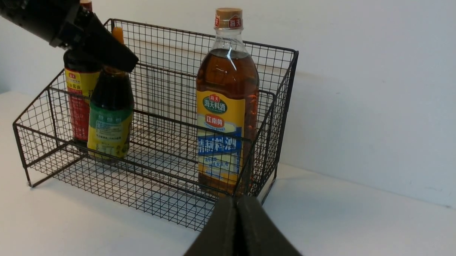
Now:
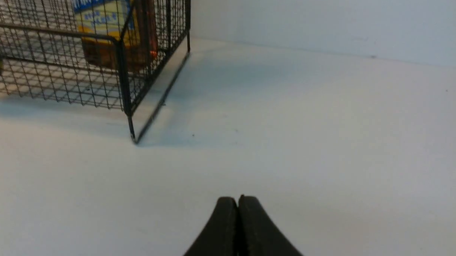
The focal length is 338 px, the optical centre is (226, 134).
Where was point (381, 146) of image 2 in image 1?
out of view
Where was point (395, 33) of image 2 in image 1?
out of view
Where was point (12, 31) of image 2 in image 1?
[144, 142]
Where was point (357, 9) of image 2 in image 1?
[431, 164]
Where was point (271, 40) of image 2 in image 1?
[349, 176]
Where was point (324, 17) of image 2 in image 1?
[399, 166]
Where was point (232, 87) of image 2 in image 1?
[309, 220]
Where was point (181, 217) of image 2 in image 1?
out of view
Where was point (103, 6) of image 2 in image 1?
[221, 156]
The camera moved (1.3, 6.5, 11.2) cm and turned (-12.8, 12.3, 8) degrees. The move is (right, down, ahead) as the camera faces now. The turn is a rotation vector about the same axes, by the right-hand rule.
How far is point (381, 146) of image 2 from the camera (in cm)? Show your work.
Same point in image 1: out of view, so can't triangulate
Depth ≈ 37.9 cm
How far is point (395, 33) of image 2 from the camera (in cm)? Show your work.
Same point in image 1: out of view, so can't triangulate
Depth ≈ 52.2 cm
